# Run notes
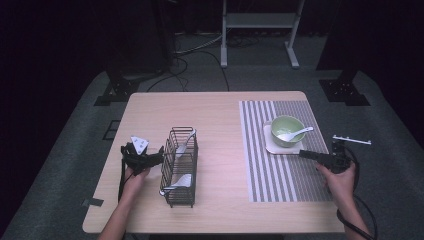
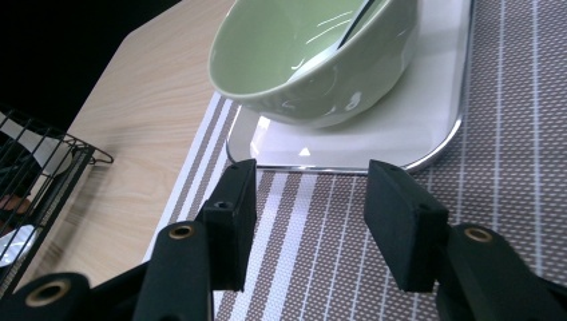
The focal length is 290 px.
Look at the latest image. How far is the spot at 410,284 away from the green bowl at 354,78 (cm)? 8.6 centimetres
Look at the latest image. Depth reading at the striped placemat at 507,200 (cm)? 11.6 centimetres
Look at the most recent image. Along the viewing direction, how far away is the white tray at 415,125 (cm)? 15.1 centimetres
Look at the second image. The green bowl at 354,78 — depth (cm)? 12.7 centimetres
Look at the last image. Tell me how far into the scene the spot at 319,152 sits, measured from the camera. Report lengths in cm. 18.1 centimetres
